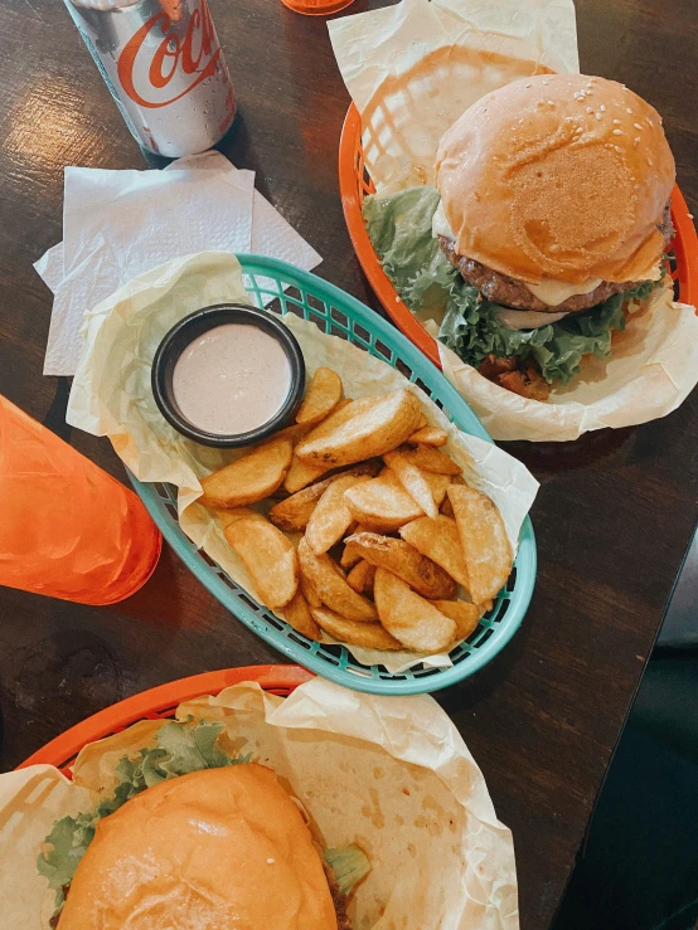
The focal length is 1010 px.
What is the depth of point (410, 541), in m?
0.425
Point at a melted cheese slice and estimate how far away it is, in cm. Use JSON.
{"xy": [542, 288], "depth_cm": 46.2}
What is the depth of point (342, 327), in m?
0.474
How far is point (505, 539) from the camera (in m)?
0.431
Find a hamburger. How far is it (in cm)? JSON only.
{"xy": [538, 225], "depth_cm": 45.1}
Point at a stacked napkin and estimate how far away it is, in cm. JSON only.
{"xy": [153, 234], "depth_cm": 51.3}
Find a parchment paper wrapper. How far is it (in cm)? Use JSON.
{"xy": [184, 459], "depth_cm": 45.5}
